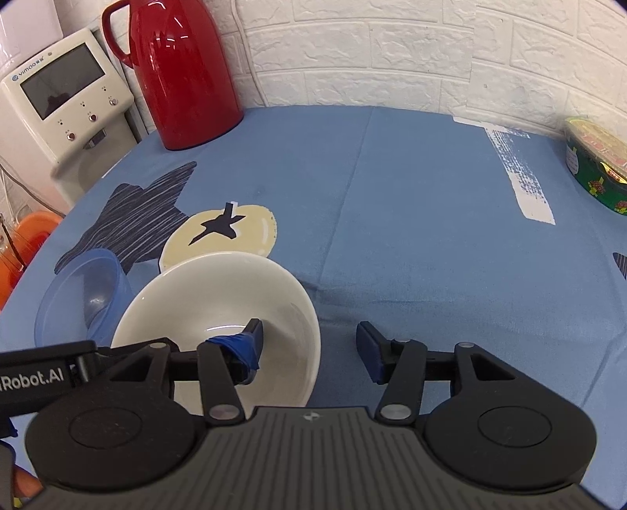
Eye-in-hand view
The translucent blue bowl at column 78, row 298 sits 197 millimetres from the camera.
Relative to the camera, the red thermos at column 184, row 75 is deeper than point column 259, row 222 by 60 millimetres.
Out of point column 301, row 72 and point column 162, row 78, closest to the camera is point column 162, row 78.
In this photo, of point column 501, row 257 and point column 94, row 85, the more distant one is point column 94, row 85.
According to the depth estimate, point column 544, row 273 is 168 millimetres from the camera.
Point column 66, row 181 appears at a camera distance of 385 millimetres.
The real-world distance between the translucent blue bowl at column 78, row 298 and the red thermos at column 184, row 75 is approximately 294 millimetres.
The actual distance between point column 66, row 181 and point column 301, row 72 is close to 458 millimetres.
